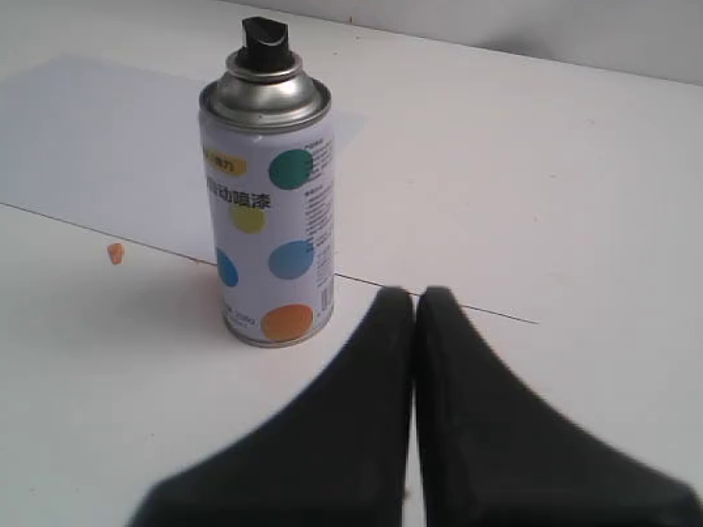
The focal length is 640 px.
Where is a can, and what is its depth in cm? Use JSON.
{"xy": [269, 220], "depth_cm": 29.4}
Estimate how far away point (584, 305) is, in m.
0.385
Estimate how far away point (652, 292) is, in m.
0.399
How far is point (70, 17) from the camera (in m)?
0.715
